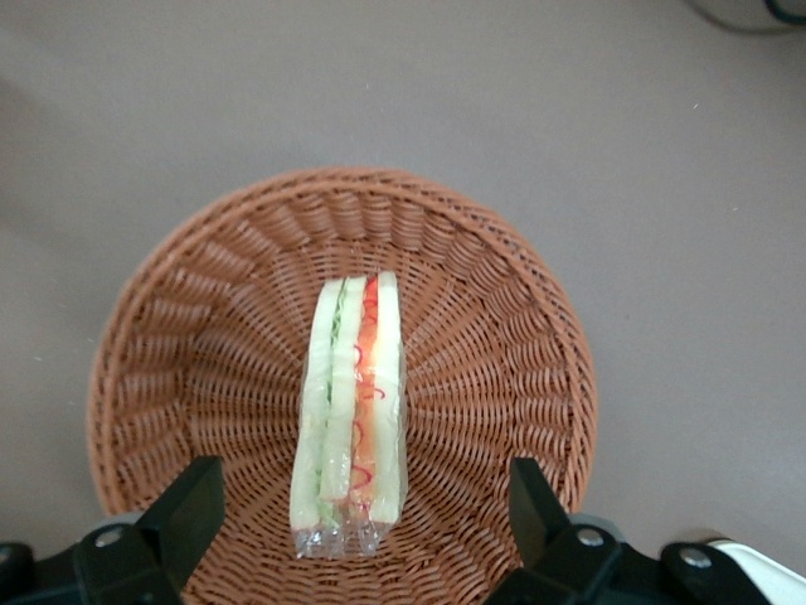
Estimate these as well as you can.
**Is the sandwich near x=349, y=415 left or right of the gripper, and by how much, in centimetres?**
1.4 centimetres left

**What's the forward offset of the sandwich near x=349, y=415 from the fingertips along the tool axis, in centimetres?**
approximately 6.7 centimetres

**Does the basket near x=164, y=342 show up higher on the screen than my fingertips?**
yes

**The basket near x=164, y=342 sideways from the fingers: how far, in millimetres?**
136 millimetres left

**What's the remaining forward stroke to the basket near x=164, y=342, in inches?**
approximately 5.5 inches

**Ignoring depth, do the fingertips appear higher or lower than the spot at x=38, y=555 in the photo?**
higher

